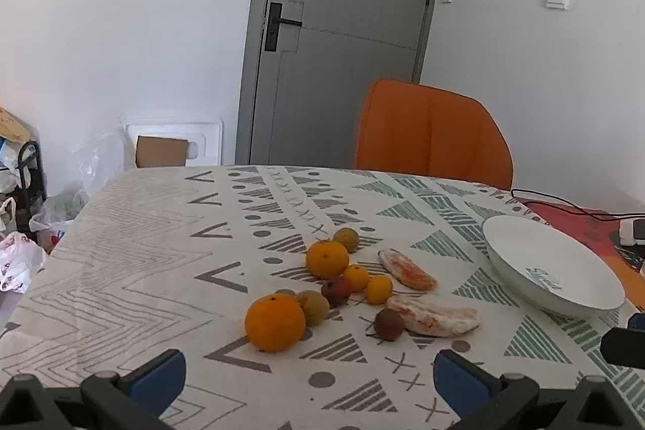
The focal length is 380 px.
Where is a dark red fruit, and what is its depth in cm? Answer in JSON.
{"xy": [390, 326], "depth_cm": 28.4}
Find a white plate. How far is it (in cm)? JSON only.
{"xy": [550, 269], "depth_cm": 42.3}
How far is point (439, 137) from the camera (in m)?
0.921
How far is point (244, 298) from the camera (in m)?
0.305
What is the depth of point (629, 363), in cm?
13.3
